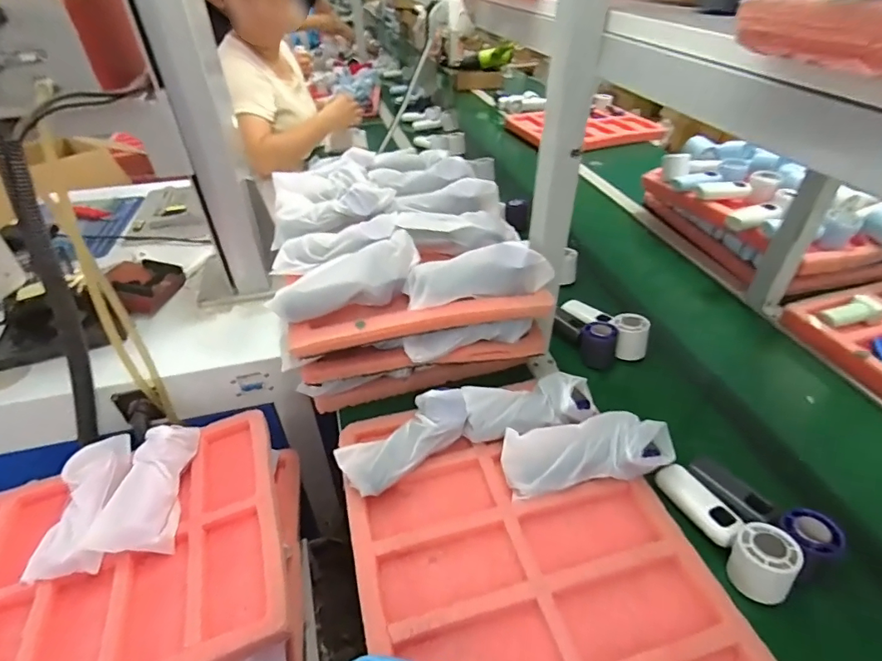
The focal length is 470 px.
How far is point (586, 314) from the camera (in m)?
0.757
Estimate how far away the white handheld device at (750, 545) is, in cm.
51.5
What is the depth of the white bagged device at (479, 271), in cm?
60.3
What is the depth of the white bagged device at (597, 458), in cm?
54.7
